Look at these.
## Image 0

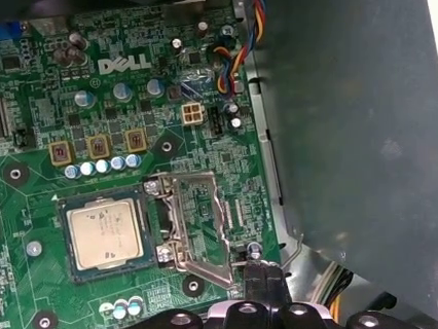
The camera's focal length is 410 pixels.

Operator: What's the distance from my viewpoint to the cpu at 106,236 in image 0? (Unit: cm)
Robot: 20.9
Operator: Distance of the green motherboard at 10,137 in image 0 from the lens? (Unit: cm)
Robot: 20.9
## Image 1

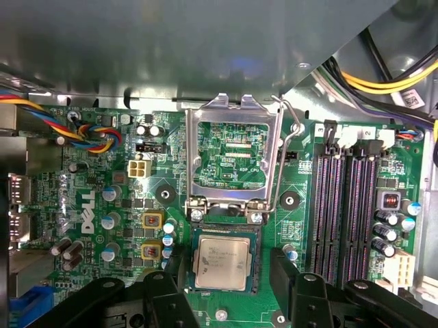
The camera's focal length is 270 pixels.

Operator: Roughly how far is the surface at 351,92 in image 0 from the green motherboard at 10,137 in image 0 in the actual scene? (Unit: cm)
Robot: 16.7
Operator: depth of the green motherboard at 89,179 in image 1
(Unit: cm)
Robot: 16.2
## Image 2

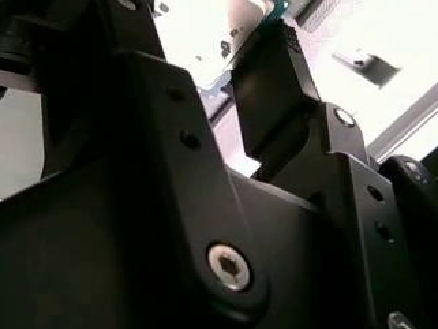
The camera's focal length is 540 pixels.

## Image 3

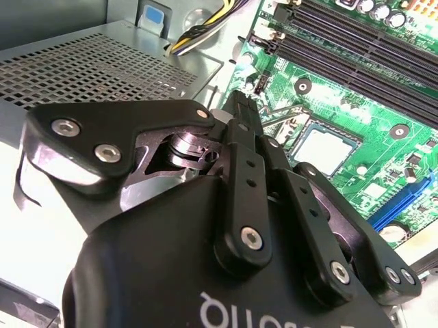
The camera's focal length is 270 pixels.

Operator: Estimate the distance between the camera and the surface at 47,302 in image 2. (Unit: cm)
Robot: 6.2
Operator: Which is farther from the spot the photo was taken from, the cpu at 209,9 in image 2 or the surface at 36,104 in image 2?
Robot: surface at 36,104 in image 2
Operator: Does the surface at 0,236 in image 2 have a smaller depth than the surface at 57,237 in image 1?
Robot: yes
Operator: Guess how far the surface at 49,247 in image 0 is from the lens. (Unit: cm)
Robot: 21.1
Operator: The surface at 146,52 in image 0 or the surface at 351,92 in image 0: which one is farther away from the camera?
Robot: surface at 146,52 in image 0
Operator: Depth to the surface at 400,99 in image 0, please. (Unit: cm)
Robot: 10.3
